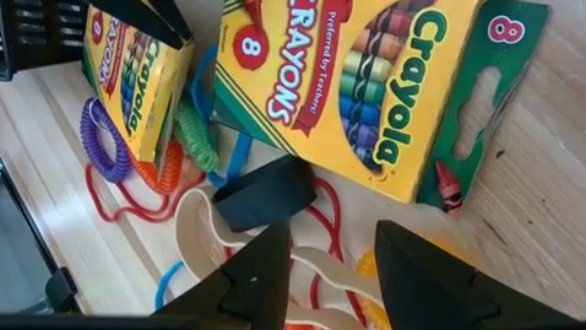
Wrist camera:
1. Of the crayon box at <346, 81> and the orange coil at <163, 184>, which one is closer to the gripper's fingertips?
[1] the crayon box [2] the orange coil
1
2. In the picture, does the purple coil at <114, 171> sit to the left or to the right of the jaws of the gripper?
[1] left [2] right
1
3. Direction in the image for moving the purple coil at <114, 171> to the crayon box at <346, 81>? Pick up or down.
[1] down [2] up
2
4. To end up at the purple coil at <114, 171>, does the crayon box at <346, 81> have to move farther from the camera or closer to it?
[1] farther [2] closer
1
